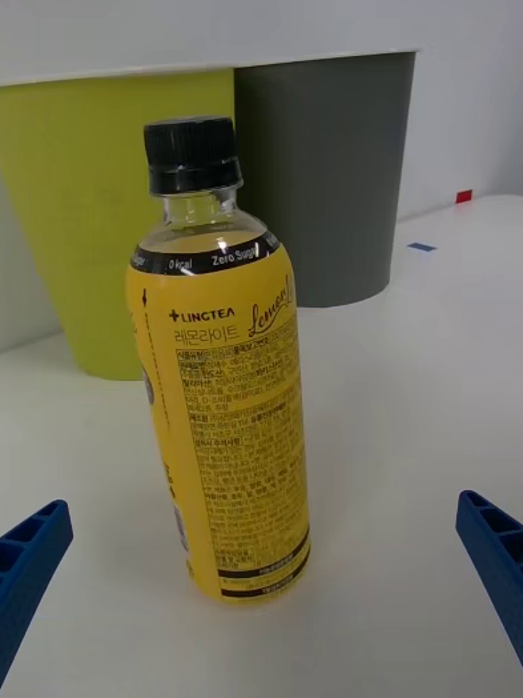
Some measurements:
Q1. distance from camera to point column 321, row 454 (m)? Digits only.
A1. 0.336

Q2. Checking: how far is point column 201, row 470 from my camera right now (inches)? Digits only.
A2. 8.0

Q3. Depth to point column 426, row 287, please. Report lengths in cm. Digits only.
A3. 56.9

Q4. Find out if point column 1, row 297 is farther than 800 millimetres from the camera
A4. no

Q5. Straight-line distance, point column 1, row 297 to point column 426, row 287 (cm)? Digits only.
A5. 43.6

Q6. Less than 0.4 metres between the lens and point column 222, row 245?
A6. yes

